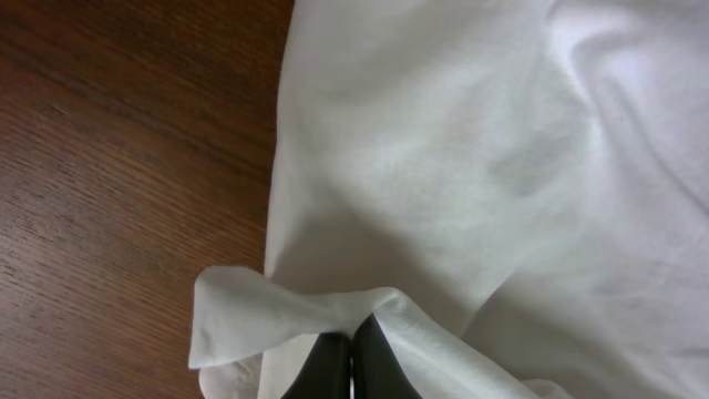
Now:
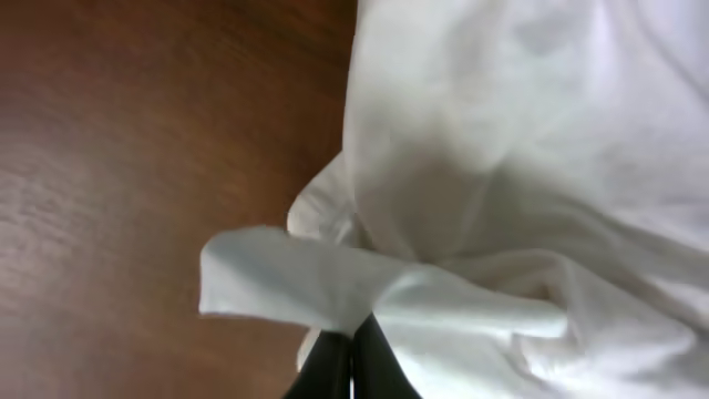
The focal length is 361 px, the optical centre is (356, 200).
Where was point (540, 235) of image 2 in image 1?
[523, 376]
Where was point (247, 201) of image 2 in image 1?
[151, 348]
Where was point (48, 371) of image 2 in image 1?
out of view
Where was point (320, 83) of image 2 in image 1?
[242, 202]
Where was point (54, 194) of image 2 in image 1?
out of view
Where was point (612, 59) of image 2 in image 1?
[602, 167]
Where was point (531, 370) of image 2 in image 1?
out of view
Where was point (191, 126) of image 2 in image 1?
[73, 259]
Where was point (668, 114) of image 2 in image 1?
[671, 230]
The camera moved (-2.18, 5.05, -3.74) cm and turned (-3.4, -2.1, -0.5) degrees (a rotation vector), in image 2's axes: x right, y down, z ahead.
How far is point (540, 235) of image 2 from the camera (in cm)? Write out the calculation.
Match in image 1: (523, 376)
Lens distortion: small
Without the rotation = (523, 376) rotated by (3.4, 2.1, 0.5) degrees = (533, 354)
Parallax in y = 354 - 235 = 119 px
Pixels from centre = 354 - 200 = 154 px
Depth = (focal length × move down - pixels from centre × move ahead) / parallax = (361 × 5.05 - 154 × (-3.74)) / 119 = (1823.05 - (-575.96)) / 119 = 2399.01 / 119 = 20.2 cm
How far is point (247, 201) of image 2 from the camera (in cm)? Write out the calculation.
Match in image 1: (151, 348)
Lens distortion: small
Without the rotation = (151, 348) rotated by (3.4, 2.1, 0.5) degrees = (171, 319)
Parallax in y = 319 - 201 = 118 px
Pixels from centre = 319 - 200 = 119 px
Depth = (focal length × move down - pixels from centre × move ahead) / parallax = (361 × 5.05 - 119 × (-3.74)) / 118 = (1823.05 - (-445.06)) / 118 = 2268.11 / 118 = 19.2 cm
